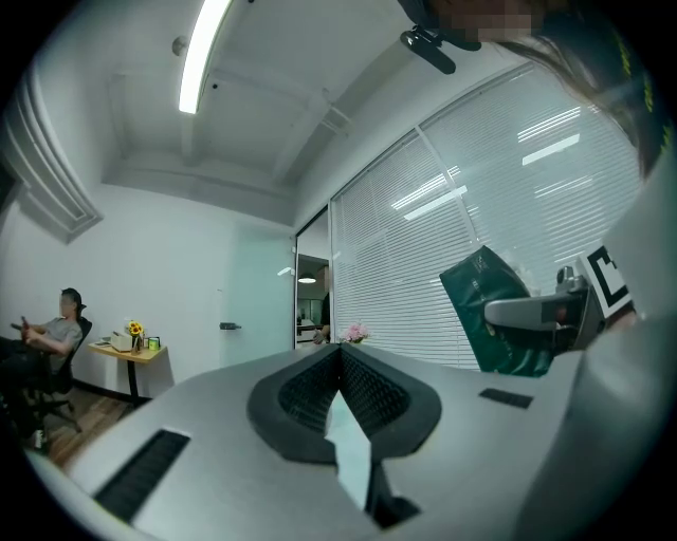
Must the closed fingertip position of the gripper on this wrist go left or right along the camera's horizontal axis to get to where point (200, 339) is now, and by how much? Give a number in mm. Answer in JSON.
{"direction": "left", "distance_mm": 1517}

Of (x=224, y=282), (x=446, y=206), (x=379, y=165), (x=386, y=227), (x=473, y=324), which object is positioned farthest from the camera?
(x=224, y=282)

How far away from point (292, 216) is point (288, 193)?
0.48 meters

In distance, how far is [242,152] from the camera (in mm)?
1954

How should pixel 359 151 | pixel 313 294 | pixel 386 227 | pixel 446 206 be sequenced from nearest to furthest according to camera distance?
1. pixel 446 206
2. pixel 386 227
3. pixel 359 151
4. pixel 313 294

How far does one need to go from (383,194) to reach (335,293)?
2.998ft

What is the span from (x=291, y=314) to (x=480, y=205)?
2.20 meters

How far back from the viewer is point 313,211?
1.99 m

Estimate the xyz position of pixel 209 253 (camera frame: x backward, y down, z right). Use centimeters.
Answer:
(-162.5, -19.0, -155.7)

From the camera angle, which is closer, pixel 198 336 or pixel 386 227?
pixel 386 227

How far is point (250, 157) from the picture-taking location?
6.850 feet

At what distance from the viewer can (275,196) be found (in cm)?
250.6

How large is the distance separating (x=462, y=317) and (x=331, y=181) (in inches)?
77.36

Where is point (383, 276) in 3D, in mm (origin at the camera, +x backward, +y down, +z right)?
(-1046, 51, 300)

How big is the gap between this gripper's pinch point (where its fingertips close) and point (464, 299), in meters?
0.19

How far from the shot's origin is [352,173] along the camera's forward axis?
4.712 feet

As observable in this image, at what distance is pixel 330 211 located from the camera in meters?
1.69

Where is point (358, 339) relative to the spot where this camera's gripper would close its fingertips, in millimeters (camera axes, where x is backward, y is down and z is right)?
(-678, 318, 93)

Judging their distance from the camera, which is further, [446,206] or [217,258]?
[217,258]

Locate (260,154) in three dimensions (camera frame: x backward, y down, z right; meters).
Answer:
(-2.089, -1.830, -1.246)

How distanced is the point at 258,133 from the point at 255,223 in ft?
4.37

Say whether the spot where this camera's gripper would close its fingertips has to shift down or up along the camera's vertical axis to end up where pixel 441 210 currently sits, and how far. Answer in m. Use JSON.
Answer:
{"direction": "up", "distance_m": 0.381}

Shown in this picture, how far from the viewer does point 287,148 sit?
2.00m

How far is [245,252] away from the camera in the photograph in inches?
75.17

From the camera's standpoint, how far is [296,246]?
93.96 inches

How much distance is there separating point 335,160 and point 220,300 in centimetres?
221.1

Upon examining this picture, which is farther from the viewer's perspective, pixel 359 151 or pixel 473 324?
pixel 359 151
